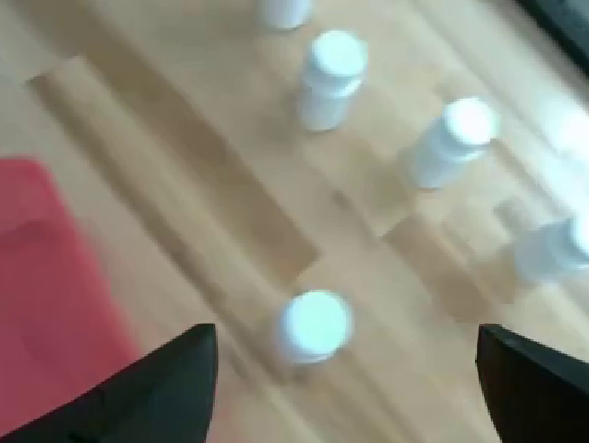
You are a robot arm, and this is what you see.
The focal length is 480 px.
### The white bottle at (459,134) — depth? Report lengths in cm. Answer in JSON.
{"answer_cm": 32.3}

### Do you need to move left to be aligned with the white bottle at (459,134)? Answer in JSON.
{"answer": false}

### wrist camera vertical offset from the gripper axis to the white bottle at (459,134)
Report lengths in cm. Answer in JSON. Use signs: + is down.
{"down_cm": -2.2}

